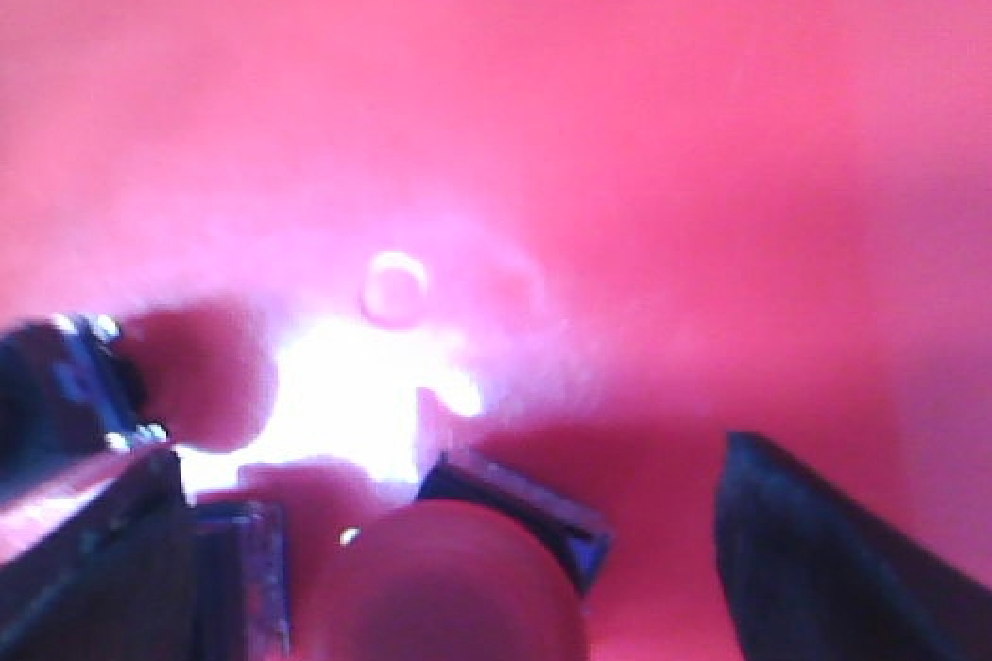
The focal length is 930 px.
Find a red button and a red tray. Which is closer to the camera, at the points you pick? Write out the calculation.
Red button: pixel (450, 624), depth: about 11.8 cm
Red tray: pixel (700, 112), depth: about 19.4 cm
Comparison: 11.8 < 19.4
Closer: red button
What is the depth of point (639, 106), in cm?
19.6
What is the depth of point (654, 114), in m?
0.196
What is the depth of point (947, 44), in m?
0.187
